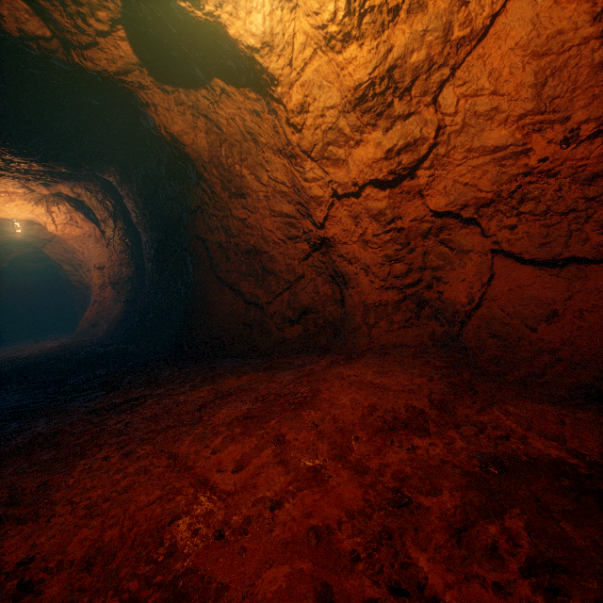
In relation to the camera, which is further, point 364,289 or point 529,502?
point 364,289

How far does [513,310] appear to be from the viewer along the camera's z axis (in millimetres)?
3086

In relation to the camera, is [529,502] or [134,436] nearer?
[529,502]

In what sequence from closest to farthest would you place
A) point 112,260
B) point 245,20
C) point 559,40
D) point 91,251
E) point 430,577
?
point 430,577
point 559,40
point 245,20
point 112,260
point 91,251

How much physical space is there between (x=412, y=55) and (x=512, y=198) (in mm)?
1844

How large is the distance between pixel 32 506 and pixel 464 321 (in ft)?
13.5

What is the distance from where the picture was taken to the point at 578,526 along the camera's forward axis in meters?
1.41

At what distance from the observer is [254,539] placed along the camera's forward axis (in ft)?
5.04

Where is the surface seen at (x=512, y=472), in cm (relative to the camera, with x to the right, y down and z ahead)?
(122, 99, 174)

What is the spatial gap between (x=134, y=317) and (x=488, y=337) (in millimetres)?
8979

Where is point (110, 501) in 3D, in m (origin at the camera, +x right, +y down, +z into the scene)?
(-1.22, 1.28, 1.93)

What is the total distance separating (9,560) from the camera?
160 centimetres

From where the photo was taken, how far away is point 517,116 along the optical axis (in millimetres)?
2910

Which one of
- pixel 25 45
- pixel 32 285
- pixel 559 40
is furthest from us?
pixel 32 285

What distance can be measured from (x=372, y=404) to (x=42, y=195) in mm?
11490

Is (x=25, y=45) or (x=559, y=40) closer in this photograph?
(x=559, y=40)

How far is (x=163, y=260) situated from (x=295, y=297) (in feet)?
13.9

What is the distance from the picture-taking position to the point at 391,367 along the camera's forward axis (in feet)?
10.5

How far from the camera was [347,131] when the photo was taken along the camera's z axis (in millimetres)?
3846

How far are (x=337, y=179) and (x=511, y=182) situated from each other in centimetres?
204

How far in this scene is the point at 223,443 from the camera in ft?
7.82

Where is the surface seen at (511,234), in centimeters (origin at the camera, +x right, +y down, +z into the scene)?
(226, -73, 325)

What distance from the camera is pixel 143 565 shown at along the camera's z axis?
4.79ft
